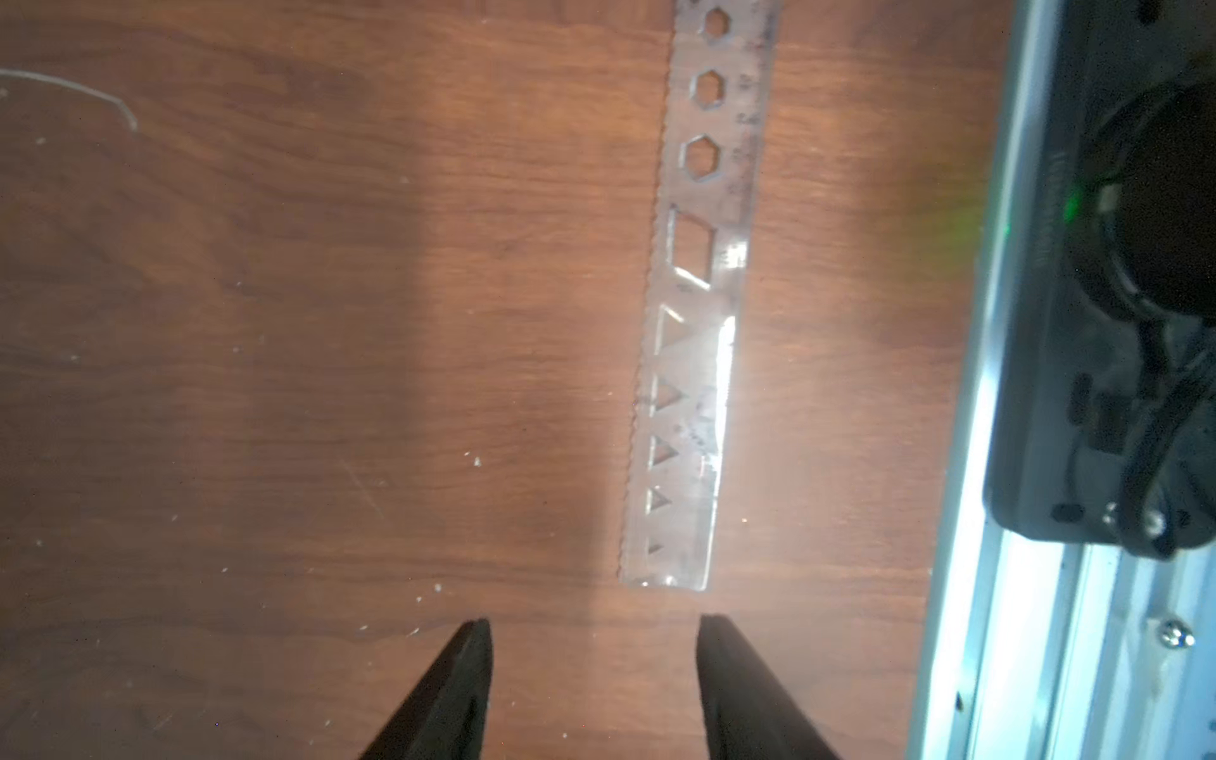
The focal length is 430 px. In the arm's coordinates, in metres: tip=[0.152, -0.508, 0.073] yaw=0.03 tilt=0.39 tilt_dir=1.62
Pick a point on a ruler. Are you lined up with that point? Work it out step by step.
Ruler: pixel (691, 328)
Spot straight below the gripper: (602, 522)
Error right in the image ≈ 0.030 m
Error up in the image ≈ 0.064 m
Image right, in the arm's axes = (cos(yaw), sin(yaw)) = (cos(0.03), sin(0.03)) = (1.000, 0.030)
Image up, in the arm's axes = (-sin(yaw), cos(yaw)) = (-0.030, 1.000)
Move = error right × image right + error up × image up = 0.030 × (1.000, 0.030) + 0.064 × (-0.030, 1.000) = (0.028, 0.065) m
Target = tip + move = (0.152, -0.508) + (0.028, 0.065) = (0.180, -0.443) m
Length of the move = √(0.028² + 0.065²) = 0.071 m
Lined up (within 0.02 m)? 0.071 ≥ 0.02, so no
